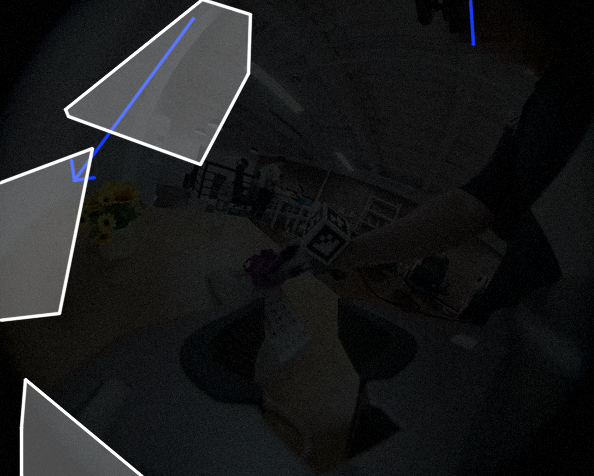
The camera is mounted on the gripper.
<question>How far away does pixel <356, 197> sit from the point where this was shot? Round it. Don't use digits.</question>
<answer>four hundred eighty-two centimetres</answer>
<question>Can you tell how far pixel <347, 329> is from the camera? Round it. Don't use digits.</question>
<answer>eight centimetres</answer>
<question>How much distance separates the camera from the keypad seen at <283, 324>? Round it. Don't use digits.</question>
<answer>twenty-five centimetres</answer>
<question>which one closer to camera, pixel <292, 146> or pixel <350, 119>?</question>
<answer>pixel <350, 119></answer>
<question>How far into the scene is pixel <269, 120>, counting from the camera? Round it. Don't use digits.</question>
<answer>three hundred seventy-eight centimetres</answer>
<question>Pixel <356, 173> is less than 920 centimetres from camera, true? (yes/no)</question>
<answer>yes</answer>
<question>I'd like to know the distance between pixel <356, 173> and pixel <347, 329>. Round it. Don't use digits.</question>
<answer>five hundred seventy-five centimetres</answer>
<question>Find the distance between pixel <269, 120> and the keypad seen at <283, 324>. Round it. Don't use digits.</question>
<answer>five hundred thirty-seven centimetres</answer>
